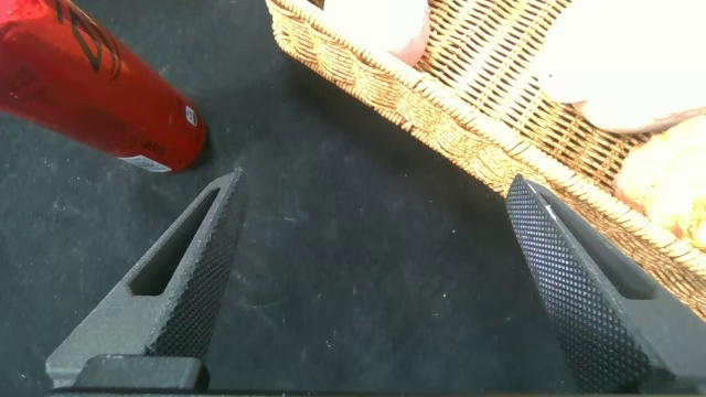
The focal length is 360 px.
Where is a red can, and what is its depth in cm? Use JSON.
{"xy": [79, 86], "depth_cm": 14.9}
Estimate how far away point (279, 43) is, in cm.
25.5
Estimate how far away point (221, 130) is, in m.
0.252
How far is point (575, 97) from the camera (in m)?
0.199
